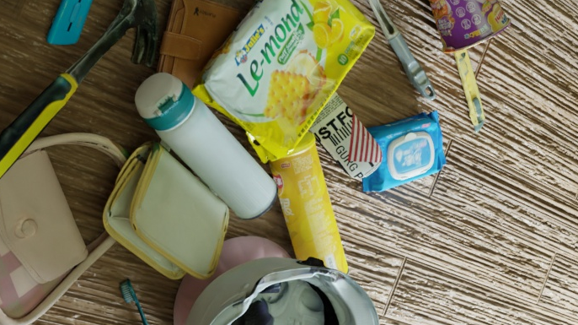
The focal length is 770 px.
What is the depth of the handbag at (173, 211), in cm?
96.2
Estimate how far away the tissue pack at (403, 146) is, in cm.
115.8
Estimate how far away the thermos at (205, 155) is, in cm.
93.7
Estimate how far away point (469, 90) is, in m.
1.228
